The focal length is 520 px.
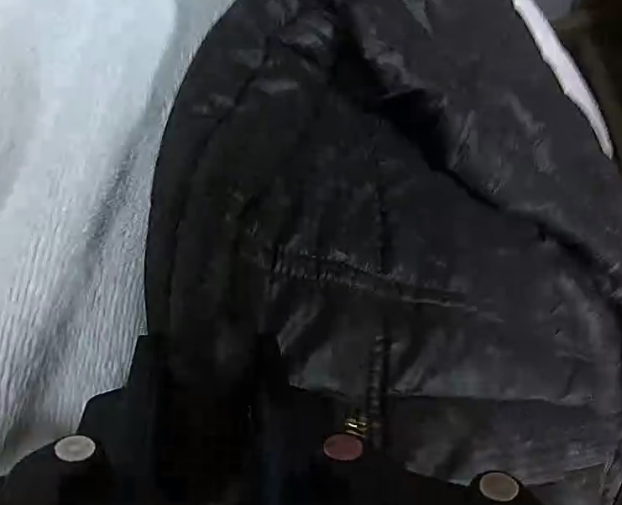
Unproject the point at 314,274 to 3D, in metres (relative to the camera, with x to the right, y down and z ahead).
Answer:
(0.001, 0.007, 0.161)

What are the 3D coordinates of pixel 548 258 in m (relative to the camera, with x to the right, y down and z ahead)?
(0.143, 0.006, 0.284)

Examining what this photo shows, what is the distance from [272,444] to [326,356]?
0.261 feet

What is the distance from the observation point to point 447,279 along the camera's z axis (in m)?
0.21

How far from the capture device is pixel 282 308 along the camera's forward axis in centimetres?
15.2

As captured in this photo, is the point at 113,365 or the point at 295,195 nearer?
the point at 113,365

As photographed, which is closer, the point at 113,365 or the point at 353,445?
the point at 353,445

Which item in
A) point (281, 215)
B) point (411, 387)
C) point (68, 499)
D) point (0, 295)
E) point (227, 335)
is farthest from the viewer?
point (411, 387)

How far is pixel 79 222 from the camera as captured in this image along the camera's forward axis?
0.12 m

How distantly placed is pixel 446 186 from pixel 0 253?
0.18 metres

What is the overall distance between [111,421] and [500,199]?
218mm

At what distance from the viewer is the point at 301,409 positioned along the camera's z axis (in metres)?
0.09

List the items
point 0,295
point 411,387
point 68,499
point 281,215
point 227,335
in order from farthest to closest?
1. point 411,387
2. point 281,215
3. point 227,335
4. point 0,295
5. point 68,499

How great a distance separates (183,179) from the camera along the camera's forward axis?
137mm

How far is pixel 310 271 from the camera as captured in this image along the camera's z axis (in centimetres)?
16.0

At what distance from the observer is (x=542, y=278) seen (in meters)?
0.27

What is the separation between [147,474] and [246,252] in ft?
0.27

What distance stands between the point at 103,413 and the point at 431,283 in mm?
143

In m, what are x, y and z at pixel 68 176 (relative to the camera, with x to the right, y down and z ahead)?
(-0.061, -0.019, 0.119)

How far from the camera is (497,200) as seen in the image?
24.7 cm

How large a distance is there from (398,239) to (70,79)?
12.7 centimetres

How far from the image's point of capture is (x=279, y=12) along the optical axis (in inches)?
6.54

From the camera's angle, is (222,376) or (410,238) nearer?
(222,376)
